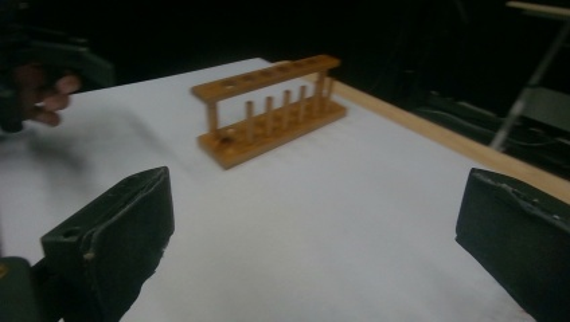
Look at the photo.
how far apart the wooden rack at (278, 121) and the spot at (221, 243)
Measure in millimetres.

214 mm or so.

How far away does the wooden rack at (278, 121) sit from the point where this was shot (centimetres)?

I'd say 43 cm.

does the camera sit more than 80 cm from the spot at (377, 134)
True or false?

False

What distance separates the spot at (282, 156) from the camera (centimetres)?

About 39 cm from the camera.

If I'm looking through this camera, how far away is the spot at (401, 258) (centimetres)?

Maybe 27 cm.

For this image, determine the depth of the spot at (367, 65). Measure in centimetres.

Estimated at 164 cm.

